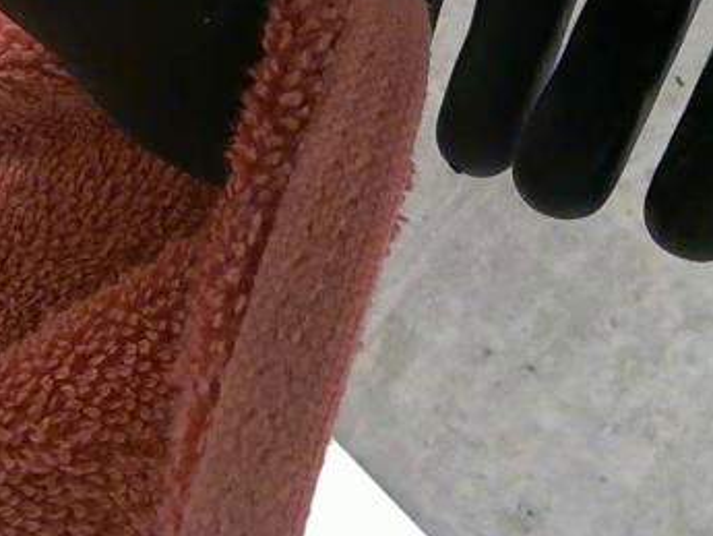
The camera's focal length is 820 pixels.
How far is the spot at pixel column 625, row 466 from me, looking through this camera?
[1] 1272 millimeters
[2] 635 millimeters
[2]
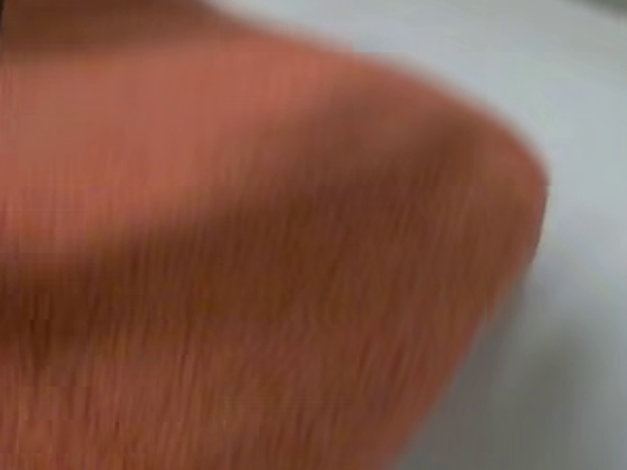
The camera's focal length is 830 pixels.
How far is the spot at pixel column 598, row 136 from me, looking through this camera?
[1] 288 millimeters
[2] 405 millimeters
[2]
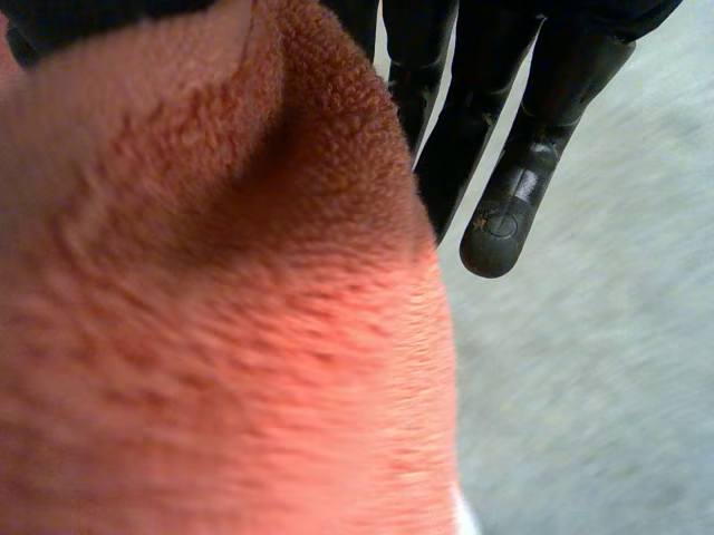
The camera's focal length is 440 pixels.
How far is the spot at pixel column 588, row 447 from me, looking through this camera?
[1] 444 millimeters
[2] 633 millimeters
[2]
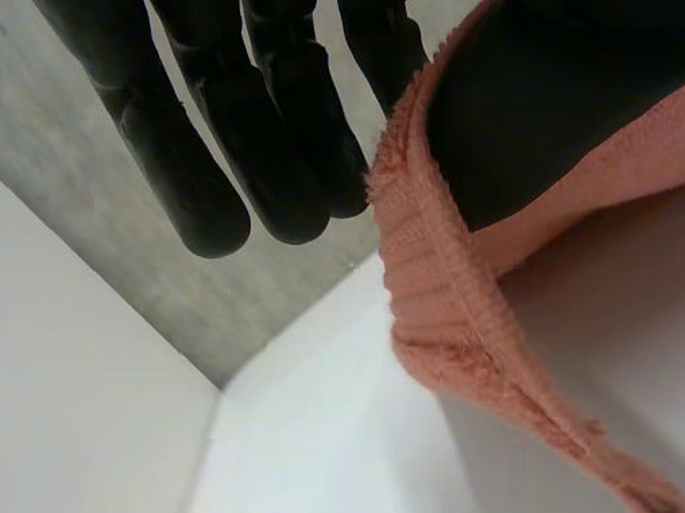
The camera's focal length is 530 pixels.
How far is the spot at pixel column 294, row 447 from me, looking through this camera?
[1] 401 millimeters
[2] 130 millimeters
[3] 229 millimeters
[1]
